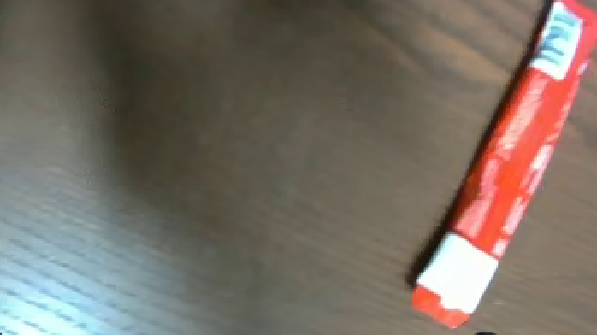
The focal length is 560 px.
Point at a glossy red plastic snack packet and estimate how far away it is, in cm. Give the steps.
Location: (508, 166)
Edge pixels: (436, 318), (586, 7)
Size in pixels = sqrt((586 - 436)^2 + (318 - 7)^2) = 345 px
Real size ≈ 15.6 cm
Distance from the camera = focal length * real size / size in pixels = 560 * 15.6 / 345 = 25.3 cm
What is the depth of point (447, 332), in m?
0.243
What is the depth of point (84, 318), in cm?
21.9
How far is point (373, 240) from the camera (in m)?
0.238
